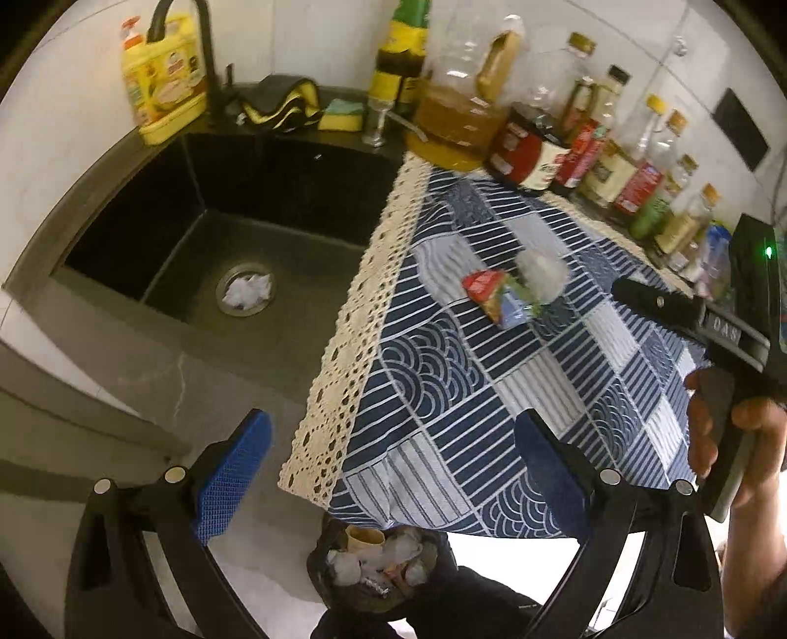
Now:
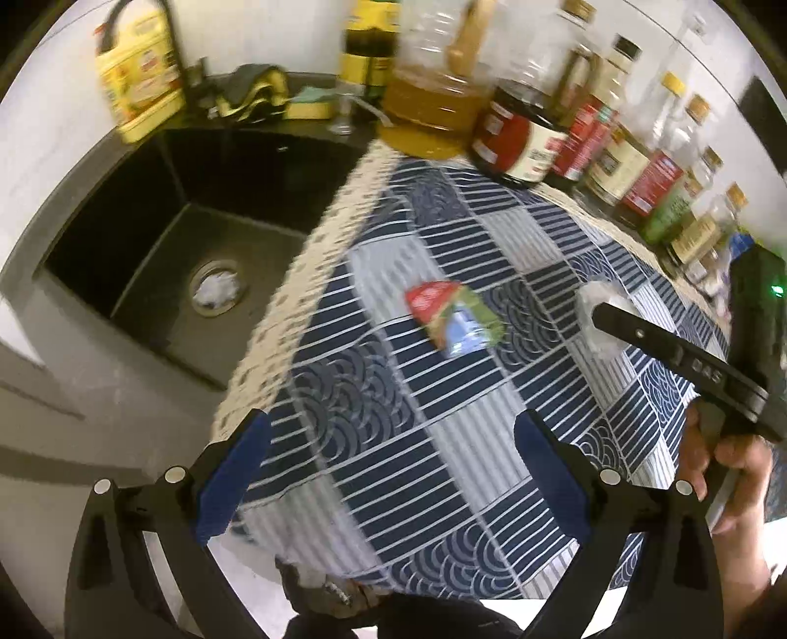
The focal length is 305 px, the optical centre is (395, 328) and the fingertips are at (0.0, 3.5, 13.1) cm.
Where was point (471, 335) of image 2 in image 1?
[519, 311]
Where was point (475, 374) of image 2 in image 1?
[521, 343]
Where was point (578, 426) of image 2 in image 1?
[599, 384]
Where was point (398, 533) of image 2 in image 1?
[484, 477]
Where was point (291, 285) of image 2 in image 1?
[366, 274]
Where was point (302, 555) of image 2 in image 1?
[406, 510]
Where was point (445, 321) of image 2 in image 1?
[498, 300]
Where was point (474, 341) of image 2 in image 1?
[520, 316]
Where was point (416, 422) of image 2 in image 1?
[485, 382]
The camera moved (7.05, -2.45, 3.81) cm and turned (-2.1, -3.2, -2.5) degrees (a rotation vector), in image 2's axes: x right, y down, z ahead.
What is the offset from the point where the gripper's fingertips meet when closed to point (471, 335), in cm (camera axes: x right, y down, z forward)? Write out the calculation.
Match in image 1: (519, 311)
Lens distortion: too large to triangulate
Depth ≈ 20.6 cm
Right of the camera ≈ 5.3 cm
Down from the camera ≈ 0.5 cm
From the fingertips = (right, down, depth) - fingertips = (5.3, 0.5, 20.6) - (0.0, 3.5, 13.1) = (5.3, -3.0, 7.5) cm
Would the fingertips close on that exact spot? no
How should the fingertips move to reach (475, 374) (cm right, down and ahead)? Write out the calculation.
Match in image 1: (521, 343)
Lens distortion: too large to triangulate
Depth ≈ 21.5 cm
Right of the camera ≈ 5.8 cm
Down from the camera ≈ 3.3 cm
From the fingertips = (right, down, depth) - fingertips = (5.8, 3.3, 21.5) - (0.0, 3.5, 13.1) = (5.8, -0.2, 8.4) cm
Would the fingertips close on that exact spot? no
